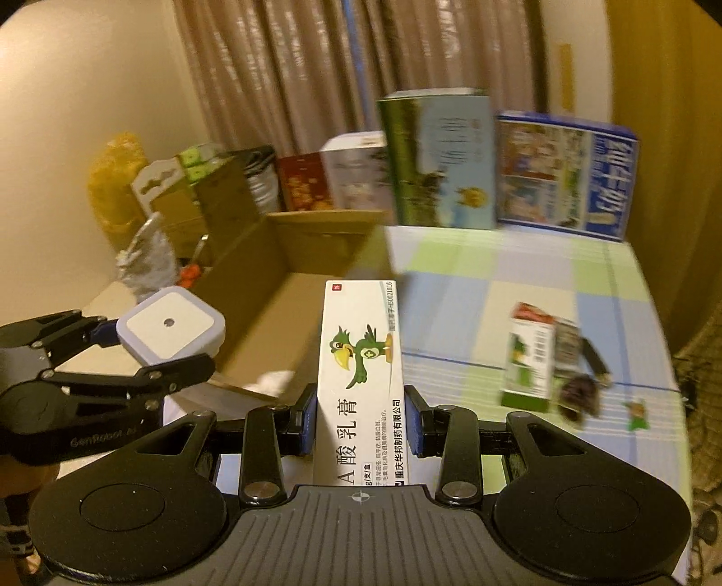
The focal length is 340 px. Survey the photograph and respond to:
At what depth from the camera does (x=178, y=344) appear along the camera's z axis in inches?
7.49

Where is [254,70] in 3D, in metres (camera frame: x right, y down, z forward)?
(-0.549, -1.240, 1.344)

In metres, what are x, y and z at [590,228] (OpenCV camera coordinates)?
(0.460, -0.167, 0.549)

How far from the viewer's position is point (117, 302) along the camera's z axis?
1.268m

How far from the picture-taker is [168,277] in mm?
1146

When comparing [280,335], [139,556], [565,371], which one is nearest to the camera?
[139,556]

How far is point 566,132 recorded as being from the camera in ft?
1.497

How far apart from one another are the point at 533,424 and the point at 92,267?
1909 millimetres

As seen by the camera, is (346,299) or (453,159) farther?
(453,159)

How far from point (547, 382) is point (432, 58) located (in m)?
1.405

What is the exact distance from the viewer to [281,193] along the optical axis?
1.756 metres

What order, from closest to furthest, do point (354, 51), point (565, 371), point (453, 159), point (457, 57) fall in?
point (565, 371) < point (453, 159) < point (457, 57) < point (354, 51)

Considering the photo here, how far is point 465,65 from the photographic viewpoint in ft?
3.512

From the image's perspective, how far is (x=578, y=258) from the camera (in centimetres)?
52.3

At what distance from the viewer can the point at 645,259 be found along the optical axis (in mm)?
608

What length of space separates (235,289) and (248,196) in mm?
1166

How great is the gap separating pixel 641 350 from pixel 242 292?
0.616m

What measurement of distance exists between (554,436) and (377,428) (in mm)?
68

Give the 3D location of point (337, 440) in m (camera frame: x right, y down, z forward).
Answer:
(-0.009, 0.048, 0.121)

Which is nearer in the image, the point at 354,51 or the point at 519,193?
the point at 519,193

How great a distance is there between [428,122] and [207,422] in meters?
0.589

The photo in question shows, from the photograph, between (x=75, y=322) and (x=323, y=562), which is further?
(x=75, y=322)

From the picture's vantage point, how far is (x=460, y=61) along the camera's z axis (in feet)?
3.477
